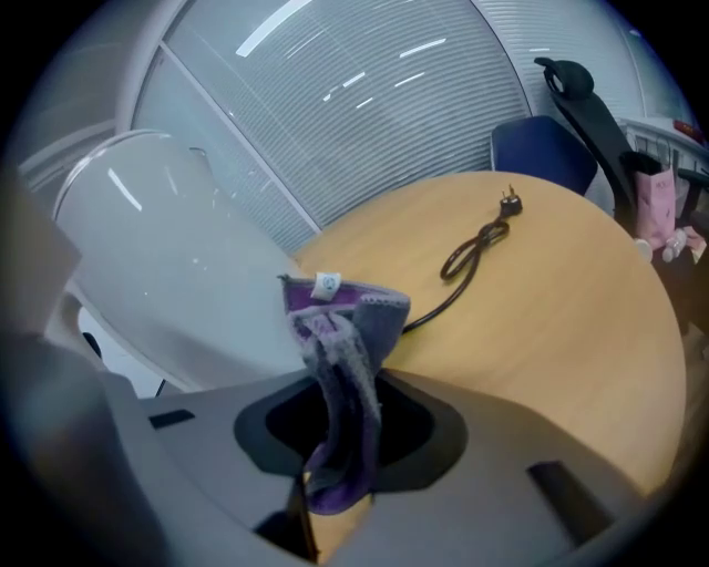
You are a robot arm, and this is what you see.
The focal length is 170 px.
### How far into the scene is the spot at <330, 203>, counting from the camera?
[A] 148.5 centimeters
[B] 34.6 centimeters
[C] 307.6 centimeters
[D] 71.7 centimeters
D

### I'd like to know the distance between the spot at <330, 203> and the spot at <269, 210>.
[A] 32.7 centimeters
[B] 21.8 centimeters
A

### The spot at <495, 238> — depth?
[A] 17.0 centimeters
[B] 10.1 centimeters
A

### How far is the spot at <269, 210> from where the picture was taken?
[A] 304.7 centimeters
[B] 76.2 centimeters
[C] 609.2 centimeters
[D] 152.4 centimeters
B

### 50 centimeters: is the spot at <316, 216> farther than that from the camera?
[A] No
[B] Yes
B

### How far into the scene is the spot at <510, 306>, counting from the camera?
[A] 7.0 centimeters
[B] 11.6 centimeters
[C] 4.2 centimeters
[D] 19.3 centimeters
B

